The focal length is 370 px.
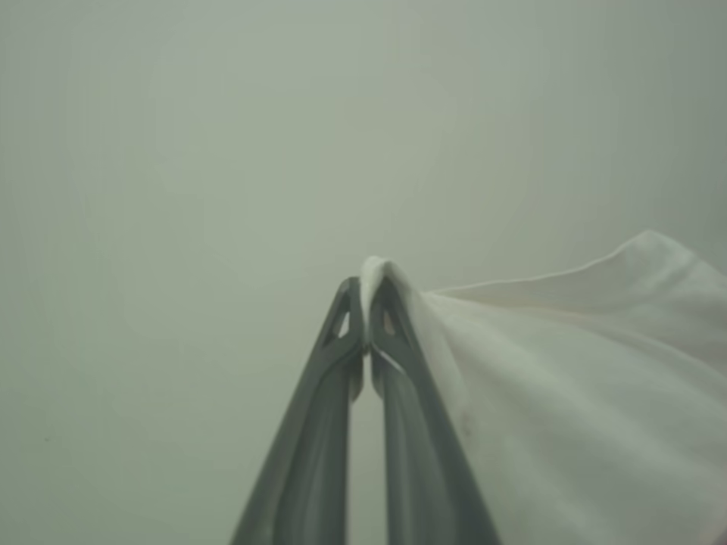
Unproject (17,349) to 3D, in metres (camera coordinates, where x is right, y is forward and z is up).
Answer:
(-0.384, 0.417, -0.086)

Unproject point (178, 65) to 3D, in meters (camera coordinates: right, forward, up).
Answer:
(-0.237, 0.472, 0.267)

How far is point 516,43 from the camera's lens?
471mm

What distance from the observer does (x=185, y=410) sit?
40.6cm

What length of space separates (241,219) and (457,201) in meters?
0.26

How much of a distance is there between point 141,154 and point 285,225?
20.4 cm

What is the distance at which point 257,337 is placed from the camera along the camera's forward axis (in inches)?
16.50

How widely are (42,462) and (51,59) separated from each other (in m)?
0.48

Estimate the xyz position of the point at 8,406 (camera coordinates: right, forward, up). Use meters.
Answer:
(-0.384, 0.405, -0.146)

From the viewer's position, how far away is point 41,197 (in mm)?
450

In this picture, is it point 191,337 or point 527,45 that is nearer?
point 191,337

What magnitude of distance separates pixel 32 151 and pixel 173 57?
20.9cm

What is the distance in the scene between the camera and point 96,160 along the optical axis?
45.8 cm

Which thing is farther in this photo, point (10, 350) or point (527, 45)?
point (527, 45)

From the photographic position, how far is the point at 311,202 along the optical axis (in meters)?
0.44

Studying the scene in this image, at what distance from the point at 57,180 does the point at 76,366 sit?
0.23m

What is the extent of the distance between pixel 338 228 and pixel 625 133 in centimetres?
40.8

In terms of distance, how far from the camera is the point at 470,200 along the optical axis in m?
0.45

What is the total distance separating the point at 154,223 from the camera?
1.455ft

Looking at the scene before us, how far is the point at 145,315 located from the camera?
16.70 inches
